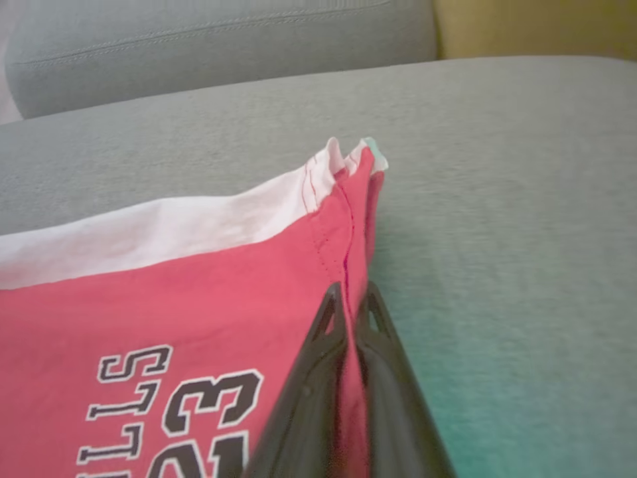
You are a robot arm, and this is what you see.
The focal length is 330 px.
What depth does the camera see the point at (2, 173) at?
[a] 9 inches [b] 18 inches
a
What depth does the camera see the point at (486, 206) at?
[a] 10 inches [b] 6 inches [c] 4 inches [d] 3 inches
b
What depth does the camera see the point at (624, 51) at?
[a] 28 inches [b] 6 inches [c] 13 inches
c
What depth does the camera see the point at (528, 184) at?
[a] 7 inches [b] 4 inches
a
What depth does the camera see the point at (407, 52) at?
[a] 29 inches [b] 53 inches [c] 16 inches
c
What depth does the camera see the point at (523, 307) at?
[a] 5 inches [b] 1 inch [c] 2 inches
a
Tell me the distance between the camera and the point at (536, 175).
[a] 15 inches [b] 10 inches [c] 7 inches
c
